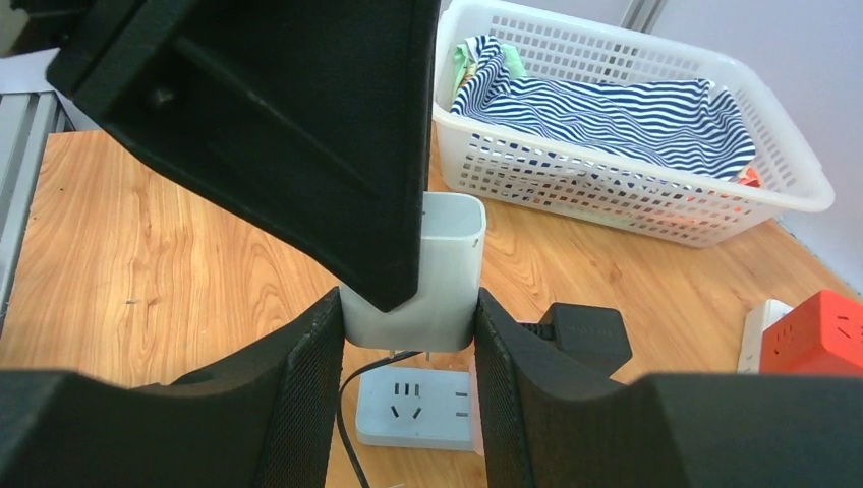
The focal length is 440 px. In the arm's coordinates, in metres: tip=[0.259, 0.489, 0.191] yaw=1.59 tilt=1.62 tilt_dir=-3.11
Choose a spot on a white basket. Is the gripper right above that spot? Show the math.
White basket: at (505, 165)
Where the gripper would land: (409, 298)
Error right in the image: about 0.089 m
Error up in the image: about 0.220 m
Image right, in the arm's axes = (cos(yaw), sin(yaw)) = (cos(1.59), sin(1.59)) = (-0.019, 1.000)
Image up, in the arm's axes = (-sin(yaw), cos(yaw)) = (-1.000, -0.019)
Move = error right * image right + error up * image up = 0.089 * (-0.019, 1.000) + 0.220 * (-1.000, -0.019) = (-0.222, 0.085) m
Goal = tip + move = (0.259, 0.489) + (-0.222, 0.085) = (0.037, 0.574) m
Length of the move = sqrt((-0.222)^2 + 0.085^2) = 0.238 m
Lined up (within 0.02 m)? 0.238 >= 0.02, so no
